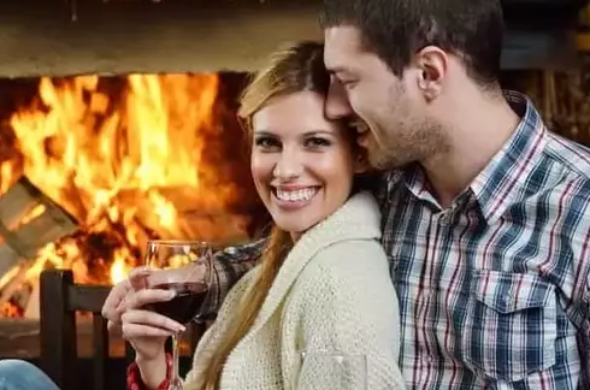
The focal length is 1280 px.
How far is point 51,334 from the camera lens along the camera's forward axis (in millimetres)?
2053

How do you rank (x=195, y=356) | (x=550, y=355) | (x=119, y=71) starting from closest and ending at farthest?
(x=550, y=355), (x=195, y=356), (x=119, y=71)

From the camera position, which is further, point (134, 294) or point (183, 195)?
point (183, 195)

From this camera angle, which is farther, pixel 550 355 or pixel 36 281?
pixel 36 281

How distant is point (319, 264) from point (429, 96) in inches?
10.0

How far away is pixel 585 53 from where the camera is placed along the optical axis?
3.36 metres

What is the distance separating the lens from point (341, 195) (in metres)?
1.70

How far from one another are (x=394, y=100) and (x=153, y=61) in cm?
109

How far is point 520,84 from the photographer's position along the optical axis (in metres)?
2.66

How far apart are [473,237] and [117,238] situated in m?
1.45

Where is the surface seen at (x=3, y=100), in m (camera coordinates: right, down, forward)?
(-0.68, -0.22, 2.94)

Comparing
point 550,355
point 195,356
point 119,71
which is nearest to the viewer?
point 550,355

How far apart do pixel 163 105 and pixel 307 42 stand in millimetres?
1228

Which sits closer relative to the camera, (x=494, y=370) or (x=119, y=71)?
(x=494, y=370)

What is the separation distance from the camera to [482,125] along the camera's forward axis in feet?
5.15

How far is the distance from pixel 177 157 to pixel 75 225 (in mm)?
295

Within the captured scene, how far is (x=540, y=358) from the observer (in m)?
1.48

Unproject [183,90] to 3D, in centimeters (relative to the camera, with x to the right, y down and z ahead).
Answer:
(-26, -24, 292)

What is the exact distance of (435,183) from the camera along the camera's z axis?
164cm

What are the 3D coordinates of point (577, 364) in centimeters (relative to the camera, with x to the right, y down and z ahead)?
(33, 20, 149)

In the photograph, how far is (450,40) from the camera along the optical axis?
1522 mm

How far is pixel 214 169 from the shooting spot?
2963mm

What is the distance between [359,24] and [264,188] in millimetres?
298
